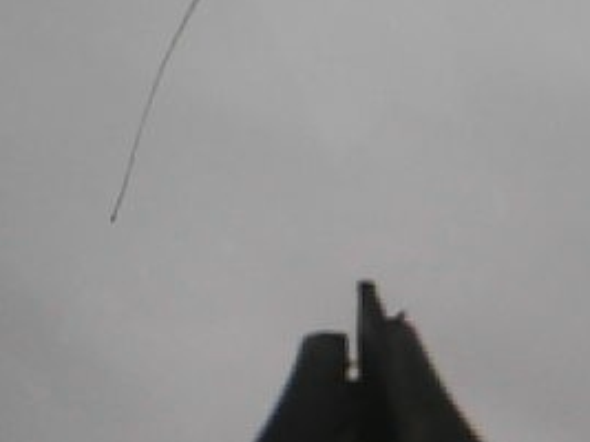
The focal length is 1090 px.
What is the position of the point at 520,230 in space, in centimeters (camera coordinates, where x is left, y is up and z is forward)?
(-7.8, -0.3, 37.4)

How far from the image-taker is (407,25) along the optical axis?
1.283 ft

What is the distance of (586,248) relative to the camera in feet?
1.193

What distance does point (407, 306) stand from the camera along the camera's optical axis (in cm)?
39.2

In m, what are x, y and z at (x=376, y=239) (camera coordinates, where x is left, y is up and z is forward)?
(-0.030, -0.007, 0.397)

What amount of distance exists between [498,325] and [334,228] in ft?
0.229

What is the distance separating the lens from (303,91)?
0.411 m

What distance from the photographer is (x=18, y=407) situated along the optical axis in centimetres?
47.5

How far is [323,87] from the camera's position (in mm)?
407

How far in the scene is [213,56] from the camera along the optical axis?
1.405ft

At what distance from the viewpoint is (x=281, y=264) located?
16.33 inches

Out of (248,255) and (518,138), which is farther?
(248,255)

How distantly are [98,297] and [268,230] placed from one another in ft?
0.275

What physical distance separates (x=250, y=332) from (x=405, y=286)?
0.218 feet

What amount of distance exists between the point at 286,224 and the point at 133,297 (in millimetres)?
75

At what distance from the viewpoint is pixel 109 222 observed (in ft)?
1.482

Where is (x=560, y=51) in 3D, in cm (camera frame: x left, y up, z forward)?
(-9.1, 5.8, 36.6)

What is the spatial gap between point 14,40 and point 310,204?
15.8cm

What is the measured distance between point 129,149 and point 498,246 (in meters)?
0.159
